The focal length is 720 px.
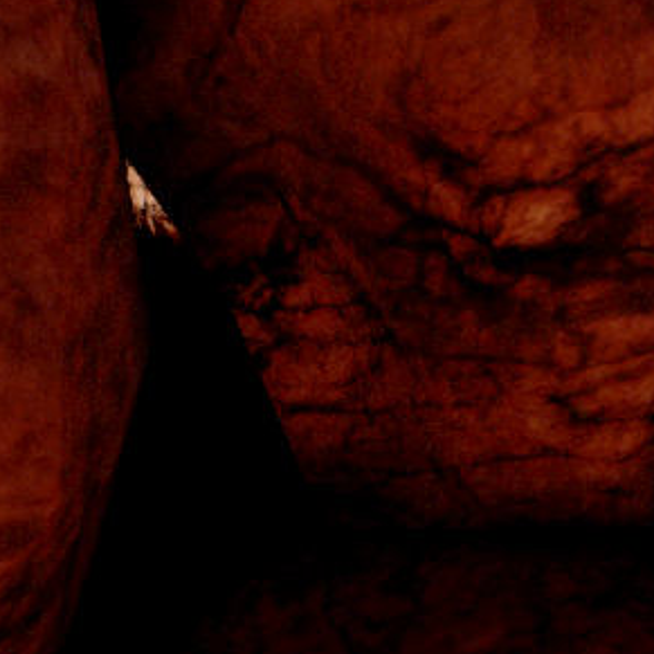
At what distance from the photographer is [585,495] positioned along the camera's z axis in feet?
22.5

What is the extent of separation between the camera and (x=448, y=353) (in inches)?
265

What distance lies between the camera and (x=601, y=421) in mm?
6384

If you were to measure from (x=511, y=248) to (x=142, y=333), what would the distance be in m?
3.02

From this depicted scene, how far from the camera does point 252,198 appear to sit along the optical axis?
662cm

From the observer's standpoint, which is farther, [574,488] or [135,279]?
[574,488]

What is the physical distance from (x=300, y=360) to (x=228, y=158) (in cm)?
203

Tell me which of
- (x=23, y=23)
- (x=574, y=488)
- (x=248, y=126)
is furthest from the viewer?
(x=574, y=488)

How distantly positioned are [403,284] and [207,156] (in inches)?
84.1

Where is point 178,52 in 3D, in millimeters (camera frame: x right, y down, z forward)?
(-1303, -2398, 6499)

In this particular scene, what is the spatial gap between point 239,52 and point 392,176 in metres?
1.68

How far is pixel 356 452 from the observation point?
7.35m

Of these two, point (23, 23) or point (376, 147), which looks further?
point (376, 147)

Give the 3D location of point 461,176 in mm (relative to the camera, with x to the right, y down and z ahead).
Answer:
(1073, -1177, 5759)

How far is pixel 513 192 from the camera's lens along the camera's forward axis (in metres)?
5.66

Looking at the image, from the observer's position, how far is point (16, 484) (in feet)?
11.9

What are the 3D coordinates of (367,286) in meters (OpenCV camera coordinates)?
(0.38, -0.36, 6.69)

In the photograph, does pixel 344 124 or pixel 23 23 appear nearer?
pixel 23 23

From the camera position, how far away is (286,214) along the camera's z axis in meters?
6.58

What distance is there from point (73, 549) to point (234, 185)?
11.4 ft

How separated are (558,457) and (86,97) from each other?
512cm

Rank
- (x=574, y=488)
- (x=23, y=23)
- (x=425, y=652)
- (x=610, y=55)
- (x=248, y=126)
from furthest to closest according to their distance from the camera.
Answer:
1. (x=574, y=488)
2. (x=248, y=126)
3. (x=425, y=652)
4. (x=610, y=55)
5. (x=23, y=23)

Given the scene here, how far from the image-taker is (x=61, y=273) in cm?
380
